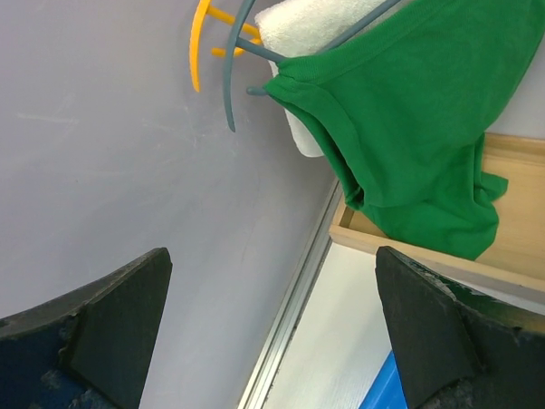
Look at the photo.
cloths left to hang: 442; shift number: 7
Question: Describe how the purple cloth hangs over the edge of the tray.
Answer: The cloth hanging into the tray is green, not purple.

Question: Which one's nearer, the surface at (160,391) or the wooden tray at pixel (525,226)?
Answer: The surface at (160,391).

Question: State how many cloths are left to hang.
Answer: There are 442 cloths left to hang.

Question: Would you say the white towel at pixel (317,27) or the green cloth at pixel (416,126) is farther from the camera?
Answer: The green cloth.

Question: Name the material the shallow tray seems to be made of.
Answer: Light-coloured wood.

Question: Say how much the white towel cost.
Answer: Can't tell from a photo.

